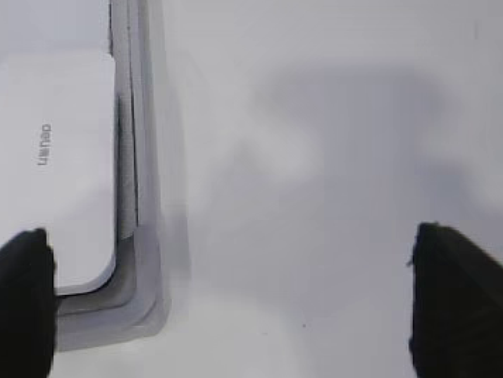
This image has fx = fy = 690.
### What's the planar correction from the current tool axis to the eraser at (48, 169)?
Left by 2.9 in and down by 2.5 in.

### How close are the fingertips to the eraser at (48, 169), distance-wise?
Roughly 7.4 in.

